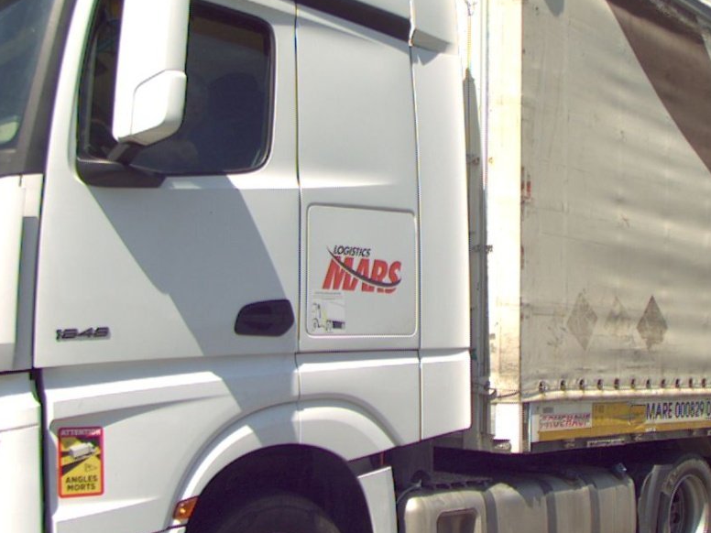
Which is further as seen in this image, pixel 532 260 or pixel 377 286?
pixel 532 260

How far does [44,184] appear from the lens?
3434mm

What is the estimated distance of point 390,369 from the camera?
14.4 ft

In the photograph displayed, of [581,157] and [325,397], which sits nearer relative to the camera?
[325,397]

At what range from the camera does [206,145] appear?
157 inches

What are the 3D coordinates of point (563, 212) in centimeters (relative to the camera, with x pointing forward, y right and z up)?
(531, 120, 30)

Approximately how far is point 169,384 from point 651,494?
377 cm

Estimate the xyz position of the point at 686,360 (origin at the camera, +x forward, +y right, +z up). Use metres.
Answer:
(6.28, 2.29, -0.63)

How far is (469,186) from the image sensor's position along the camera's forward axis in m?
4.92

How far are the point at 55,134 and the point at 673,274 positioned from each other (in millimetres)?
4288

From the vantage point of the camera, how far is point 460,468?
572cm

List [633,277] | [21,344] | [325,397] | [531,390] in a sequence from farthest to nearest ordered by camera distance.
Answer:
[633,277] → [531,390] → [325,397] → [21,344]

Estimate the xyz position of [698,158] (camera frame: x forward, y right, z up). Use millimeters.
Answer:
(6547, 2427, 721)

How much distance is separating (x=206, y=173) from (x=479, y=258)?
1.87 m

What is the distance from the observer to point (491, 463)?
572 centimetres

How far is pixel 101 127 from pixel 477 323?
251cm

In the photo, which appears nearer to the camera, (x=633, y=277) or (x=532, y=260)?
(x=532, y=260)

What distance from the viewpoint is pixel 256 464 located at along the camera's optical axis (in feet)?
15.3

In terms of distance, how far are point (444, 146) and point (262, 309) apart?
1.48 m

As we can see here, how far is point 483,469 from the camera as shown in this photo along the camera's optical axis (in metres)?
5.09

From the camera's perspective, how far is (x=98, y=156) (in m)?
3.42

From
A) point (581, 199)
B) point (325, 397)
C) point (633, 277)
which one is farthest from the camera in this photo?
point (633, 277)

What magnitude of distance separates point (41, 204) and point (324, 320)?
132 cm
